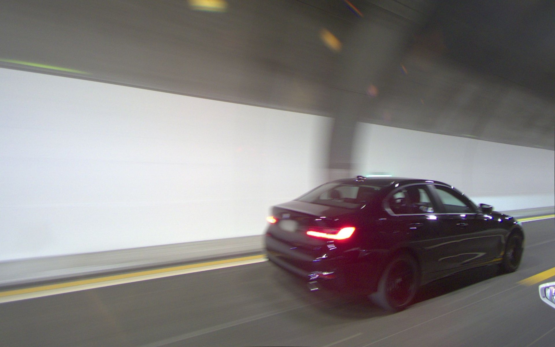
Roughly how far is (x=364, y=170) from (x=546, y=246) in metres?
4.54

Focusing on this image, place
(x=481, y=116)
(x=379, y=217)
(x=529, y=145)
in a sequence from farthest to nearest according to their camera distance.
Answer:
1. (x=529, y=145)
2. (x=481, y=116)
3. (x=379, y=217)

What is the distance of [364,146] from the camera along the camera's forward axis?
29.3 ft

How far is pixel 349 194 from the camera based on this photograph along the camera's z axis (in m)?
3.31

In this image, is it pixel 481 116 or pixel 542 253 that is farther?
pixel 481 116

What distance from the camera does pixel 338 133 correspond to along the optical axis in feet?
27.2

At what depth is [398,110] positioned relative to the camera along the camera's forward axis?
915 centimetres

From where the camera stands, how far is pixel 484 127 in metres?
11.9

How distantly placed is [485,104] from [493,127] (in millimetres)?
1769

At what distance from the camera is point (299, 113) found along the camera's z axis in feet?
24.4

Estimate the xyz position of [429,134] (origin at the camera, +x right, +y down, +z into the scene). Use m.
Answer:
(5.47, -1.44, 10.38)

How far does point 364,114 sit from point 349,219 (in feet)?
19.9

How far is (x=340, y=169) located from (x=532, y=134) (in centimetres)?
1230

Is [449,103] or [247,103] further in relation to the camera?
[449,103]

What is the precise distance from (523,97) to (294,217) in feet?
46.0

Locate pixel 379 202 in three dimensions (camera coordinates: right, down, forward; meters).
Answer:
(1.14, 0.30, 3.24)

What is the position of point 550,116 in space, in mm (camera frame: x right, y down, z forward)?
(13184, -2777, 13856)

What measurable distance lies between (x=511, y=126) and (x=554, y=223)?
5.21 meters

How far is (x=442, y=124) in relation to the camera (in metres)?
10.5

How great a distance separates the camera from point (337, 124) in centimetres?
824

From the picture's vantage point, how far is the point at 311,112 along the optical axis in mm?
7633

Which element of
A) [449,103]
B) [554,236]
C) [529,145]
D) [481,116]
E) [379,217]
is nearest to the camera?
[379,217]

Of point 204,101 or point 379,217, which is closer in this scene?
point 379,217
